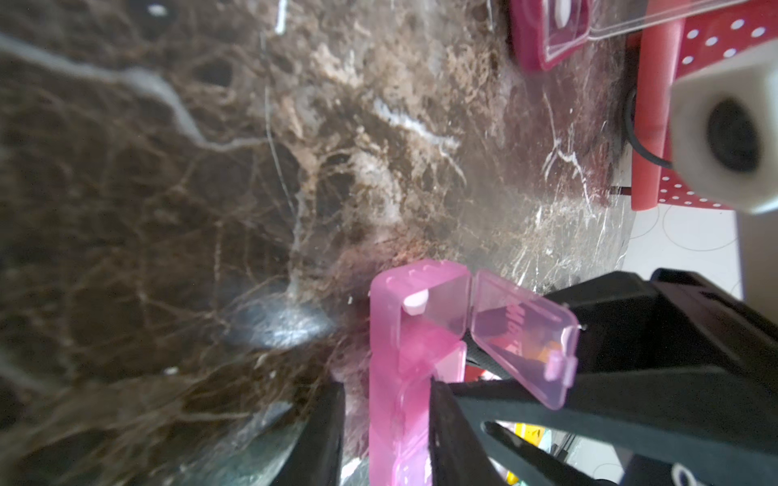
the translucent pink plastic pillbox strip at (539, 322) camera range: 8.4 centimetres
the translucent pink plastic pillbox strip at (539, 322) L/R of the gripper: right
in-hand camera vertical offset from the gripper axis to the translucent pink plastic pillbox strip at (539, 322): up: 3.0 centimetres
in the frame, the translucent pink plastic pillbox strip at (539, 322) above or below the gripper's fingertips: above
